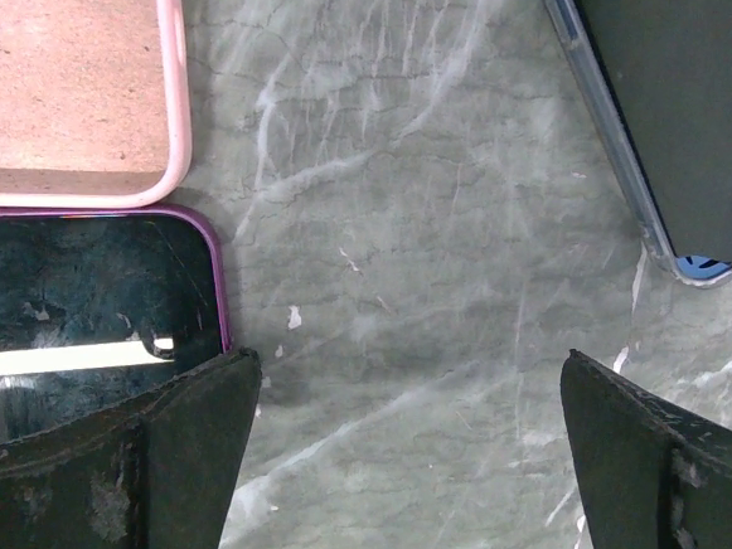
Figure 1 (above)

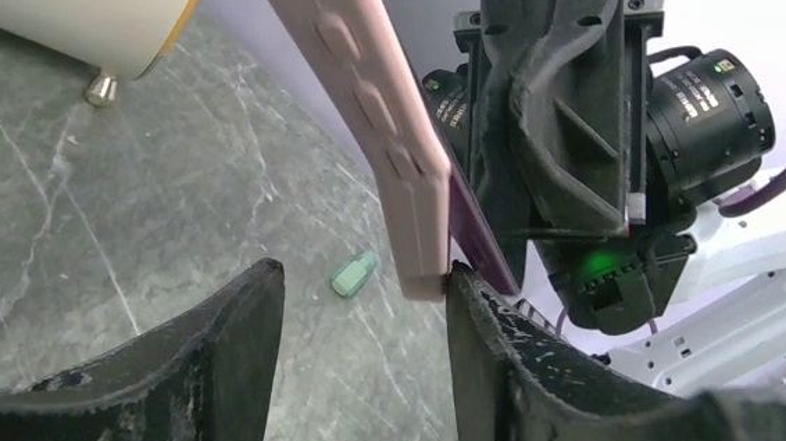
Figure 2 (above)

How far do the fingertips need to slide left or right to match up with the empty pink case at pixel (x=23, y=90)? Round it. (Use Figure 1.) Left: 8cm.
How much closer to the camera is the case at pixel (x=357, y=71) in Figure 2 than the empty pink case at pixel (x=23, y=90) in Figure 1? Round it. 3cm.
